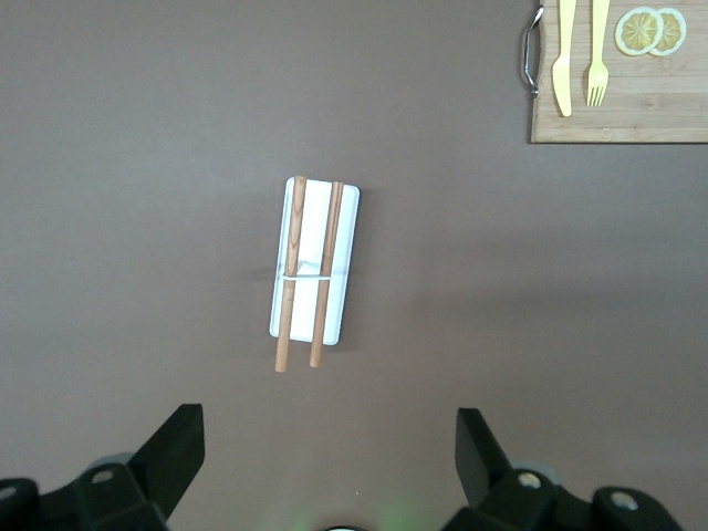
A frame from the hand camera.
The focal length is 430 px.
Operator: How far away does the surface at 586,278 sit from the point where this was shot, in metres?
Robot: About 0.641 metres.
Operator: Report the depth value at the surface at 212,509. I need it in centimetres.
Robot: That's 71.3 centimetres.
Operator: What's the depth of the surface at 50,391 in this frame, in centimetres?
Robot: 67.8 centimetres from the camera.
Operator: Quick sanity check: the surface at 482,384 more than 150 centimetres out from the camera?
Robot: no
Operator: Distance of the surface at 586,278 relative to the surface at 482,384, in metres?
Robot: It's about 0.225 metres.
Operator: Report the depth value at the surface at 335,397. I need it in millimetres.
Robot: Estimated at 677 millimetres.
